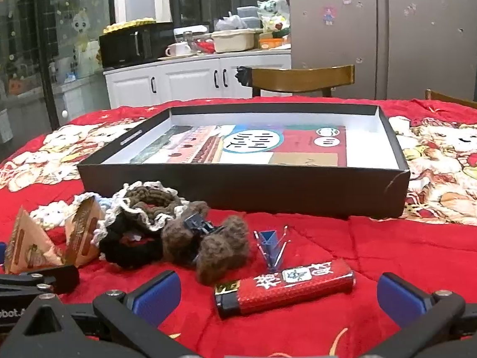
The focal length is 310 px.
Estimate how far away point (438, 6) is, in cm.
110.3
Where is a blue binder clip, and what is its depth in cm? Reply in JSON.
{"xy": [272, 247], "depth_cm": 19.4}
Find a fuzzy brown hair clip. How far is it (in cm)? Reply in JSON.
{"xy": [205, 247], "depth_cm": 18.5}
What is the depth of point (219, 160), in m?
0.349
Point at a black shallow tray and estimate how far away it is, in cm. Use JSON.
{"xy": [342, 192], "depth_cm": 23.8}
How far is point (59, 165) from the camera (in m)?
0.391
